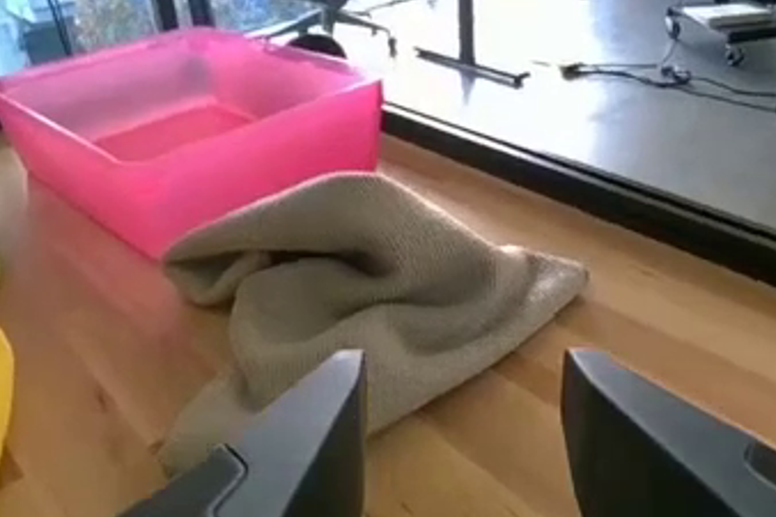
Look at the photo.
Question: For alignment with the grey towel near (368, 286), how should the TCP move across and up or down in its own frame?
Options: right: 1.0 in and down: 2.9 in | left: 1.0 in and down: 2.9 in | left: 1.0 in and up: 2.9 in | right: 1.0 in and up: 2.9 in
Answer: left: 1.0 in and down: 2.9 in

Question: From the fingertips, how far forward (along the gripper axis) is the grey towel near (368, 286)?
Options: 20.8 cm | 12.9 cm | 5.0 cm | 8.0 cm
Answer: 20.8 cm

